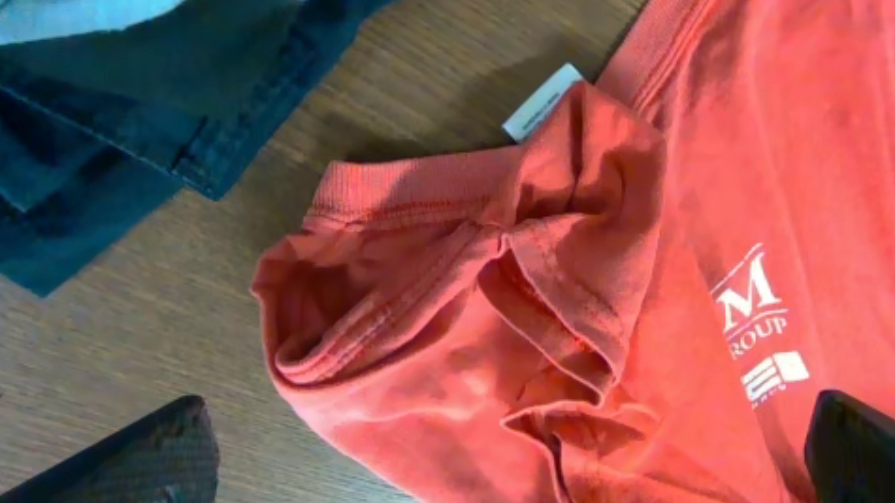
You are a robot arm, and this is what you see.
For a student exercise: find the displacement, in the gripper frame, from the fingertips to the dark garment at <51, 159>. In mm, please.
left: 118 millimetres, up: 15 millimetres, forward: 74 millimetres
How far away from the fingertips is the T-shirt at <792, 217>? In mm, please.
198 millimetres
